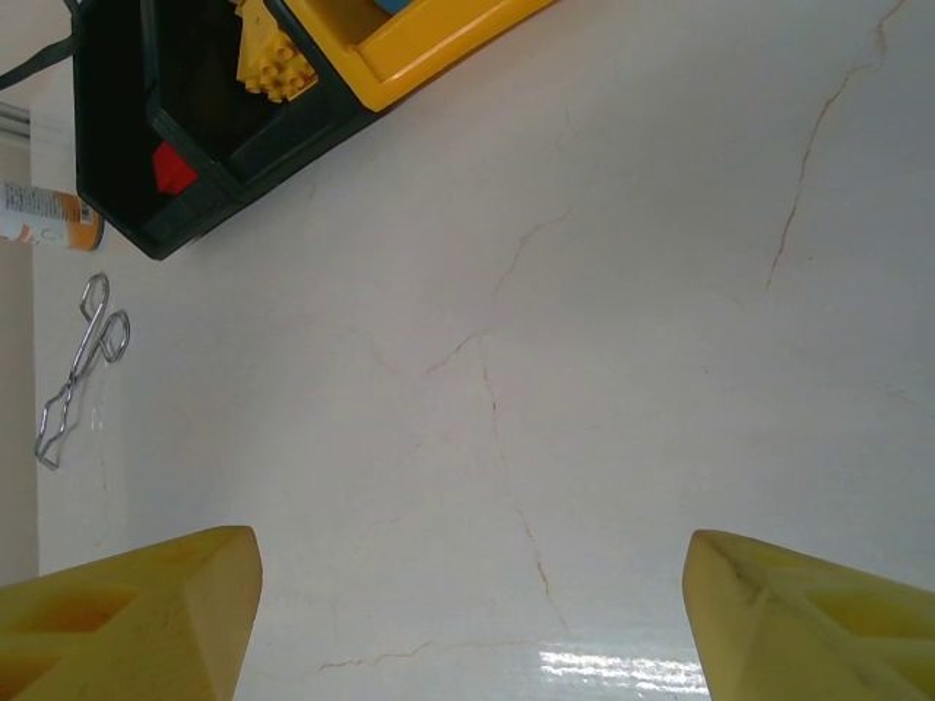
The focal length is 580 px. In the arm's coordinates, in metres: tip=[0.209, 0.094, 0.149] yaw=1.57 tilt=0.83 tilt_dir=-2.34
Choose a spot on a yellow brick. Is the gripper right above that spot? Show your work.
Yellow brick: pixel (271, 60)
Going straight down, the gripper lands at: (711, 469)
Offset right in the image ≈ -0.205 m
Offset up in the image ≈ 0.203 m
Image right, in the arm's axes = (cos(yaw), sin(yaw)) = (cos(1.57), sin(1.57)) = (0.001, 1.000)
Image up, in the arm's axes = (-sin(yaw), cos(yaw)) = (-1.000, 0.001)
Move = offset right × image right + offset up × image up = -0.205 × (0.001, 1.000) + 0.203 × (-1.000, 0.001) = (-0.203, -0.205) m
New position = tip + move = (0.209, 0.094) + (-0.203, -0.205) = (0.006, -0.111) m
Length of the move = √((-0.203)² + (-0.205)²) = 0.289 m
Lined up (within 0.02 m)? 0.289 ≥ 0.02, so no
